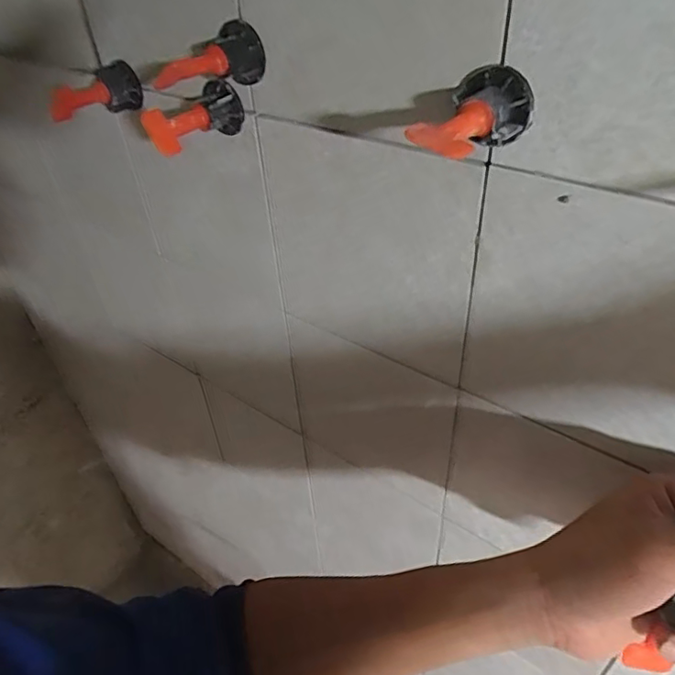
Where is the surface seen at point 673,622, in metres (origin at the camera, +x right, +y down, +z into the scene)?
(0.157, 0.133, 0.254)

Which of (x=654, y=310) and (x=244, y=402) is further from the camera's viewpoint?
(x=244, y=402)

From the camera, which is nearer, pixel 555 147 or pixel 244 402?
pixel 555 147

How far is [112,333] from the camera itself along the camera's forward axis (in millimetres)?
719

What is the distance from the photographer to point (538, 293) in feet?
0.902

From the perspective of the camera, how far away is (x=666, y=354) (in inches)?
9.92

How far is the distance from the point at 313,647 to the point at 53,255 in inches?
22.30

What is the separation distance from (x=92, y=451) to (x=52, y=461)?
7.4 centimetres

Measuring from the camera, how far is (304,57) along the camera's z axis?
268 mm

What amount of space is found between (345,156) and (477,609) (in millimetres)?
248

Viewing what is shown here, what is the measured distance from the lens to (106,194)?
1.645ft

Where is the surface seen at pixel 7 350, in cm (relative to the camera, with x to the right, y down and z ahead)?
(-53.0, 2.1, 87.4)

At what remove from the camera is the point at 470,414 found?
1.184 ft

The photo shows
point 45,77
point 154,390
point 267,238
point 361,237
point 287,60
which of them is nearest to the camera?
point 287,60

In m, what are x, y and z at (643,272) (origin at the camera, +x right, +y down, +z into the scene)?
(0.132, -0.028, 0.236)

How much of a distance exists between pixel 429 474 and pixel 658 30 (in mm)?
323

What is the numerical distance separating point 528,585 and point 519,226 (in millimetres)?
172

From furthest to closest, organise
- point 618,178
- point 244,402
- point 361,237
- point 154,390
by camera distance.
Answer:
point 154,390, point 244,402, point 361,237, point 618,178

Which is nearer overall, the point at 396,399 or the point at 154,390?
the point at 396,399

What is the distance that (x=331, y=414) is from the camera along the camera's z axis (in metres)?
0.461

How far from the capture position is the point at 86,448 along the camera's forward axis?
106.2cm

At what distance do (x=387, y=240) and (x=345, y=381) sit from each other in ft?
0.444

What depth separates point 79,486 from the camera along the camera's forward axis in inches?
42.16
